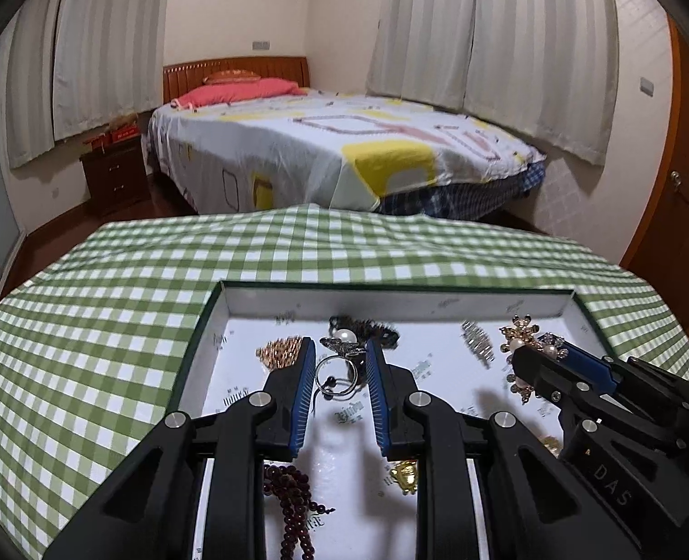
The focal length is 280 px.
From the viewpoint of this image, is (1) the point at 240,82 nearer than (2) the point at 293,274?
No

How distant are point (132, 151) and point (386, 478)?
2.022 m

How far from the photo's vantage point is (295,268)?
25.5 centimetres

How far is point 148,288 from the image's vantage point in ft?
0.722

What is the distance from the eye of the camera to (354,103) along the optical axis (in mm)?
1105

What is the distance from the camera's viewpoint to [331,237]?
1.054 ft

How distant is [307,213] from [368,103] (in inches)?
45.99

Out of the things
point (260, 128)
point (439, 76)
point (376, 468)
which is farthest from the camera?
point (439, 76)

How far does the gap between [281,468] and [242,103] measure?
5.475 feet

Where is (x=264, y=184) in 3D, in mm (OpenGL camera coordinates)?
(-160, 191, -521)

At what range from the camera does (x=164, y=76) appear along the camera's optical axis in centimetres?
131.4

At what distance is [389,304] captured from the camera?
205 mm

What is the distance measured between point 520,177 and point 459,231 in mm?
914

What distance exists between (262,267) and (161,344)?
117mm

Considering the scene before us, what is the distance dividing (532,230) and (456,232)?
1394 mm

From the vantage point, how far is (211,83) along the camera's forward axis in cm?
145.0

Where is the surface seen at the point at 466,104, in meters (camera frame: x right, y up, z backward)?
(0.732, 1.042, -1.313)

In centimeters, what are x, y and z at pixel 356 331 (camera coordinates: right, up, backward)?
(0.9, -3.7, -19.7)

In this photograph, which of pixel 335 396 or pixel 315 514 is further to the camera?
pixel 335 396

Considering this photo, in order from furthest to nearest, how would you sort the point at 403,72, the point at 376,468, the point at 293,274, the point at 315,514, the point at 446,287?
1. the point at 403,72
2. the point at 293,274
3. the point at 446,287
4. the point at 376,468
5. the point at 315,514

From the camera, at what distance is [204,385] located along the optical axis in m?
0.150

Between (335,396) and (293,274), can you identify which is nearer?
(335,396)

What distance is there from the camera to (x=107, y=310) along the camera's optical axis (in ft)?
0.635
